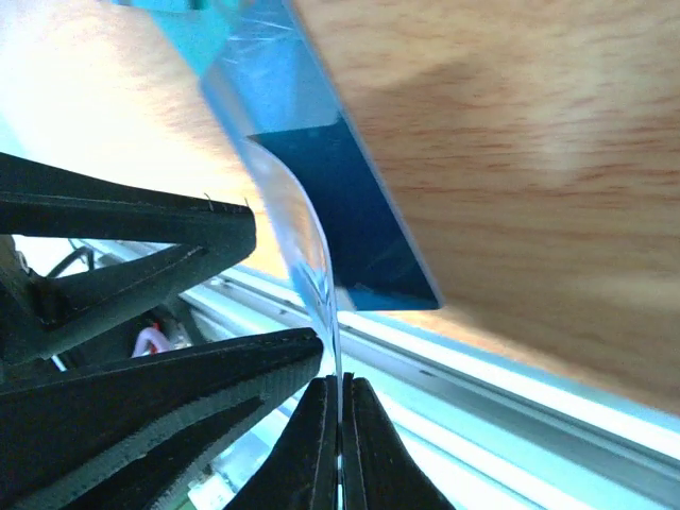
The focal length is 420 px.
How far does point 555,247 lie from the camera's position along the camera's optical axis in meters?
0.075

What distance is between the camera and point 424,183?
0.089 meters

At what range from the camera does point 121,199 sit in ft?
0.312

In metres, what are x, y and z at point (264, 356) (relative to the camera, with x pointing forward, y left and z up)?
(0.081, 0.014, -0.020)

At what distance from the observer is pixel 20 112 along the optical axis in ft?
1.230

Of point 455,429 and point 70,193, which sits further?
point 455,429

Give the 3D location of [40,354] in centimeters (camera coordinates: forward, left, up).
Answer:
(11.6, 8.3, -2.9)

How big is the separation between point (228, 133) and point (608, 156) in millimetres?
108

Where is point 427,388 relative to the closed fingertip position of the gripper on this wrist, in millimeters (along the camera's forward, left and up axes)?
(51, -31, -14)

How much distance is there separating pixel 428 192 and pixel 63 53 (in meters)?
0.219

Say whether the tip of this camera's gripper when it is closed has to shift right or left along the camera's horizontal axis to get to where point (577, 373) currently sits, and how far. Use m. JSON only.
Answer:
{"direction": "right", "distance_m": 0.049}

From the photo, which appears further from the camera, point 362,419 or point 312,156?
point 312,156

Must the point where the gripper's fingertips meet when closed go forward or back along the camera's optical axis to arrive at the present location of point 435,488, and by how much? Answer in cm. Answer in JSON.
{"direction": "back", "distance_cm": 4.2}

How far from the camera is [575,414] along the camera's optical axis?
0.377ft

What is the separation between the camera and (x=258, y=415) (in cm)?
9.1

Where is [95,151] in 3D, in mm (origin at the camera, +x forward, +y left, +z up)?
(263, 154, 64)

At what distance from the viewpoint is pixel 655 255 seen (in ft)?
0.209

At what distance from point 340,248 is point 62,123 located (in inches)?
10.57

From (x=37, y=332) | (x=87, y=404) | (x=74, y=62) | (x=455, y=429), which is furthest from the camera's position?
(x=74, y=62)

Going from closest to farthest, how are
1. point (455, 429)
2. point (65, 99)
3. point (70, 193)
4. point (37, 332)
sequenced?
point (70, 193), point (37, 332), point (455, 429), point (65, 99)

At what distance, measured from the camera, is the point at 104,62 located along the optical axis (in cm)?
17.8

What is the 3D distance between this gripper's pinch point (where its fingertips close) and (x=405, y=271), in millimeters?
36

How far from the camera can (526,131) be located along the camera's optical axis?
6.8 cm

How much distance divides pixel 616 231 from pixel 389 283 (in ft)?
0.194

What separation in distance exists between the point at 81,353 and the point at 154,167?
19.3 cm

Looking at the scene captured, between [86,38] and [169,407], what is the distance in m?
0.182

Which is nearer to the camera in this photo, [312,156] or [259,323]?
[312,156]
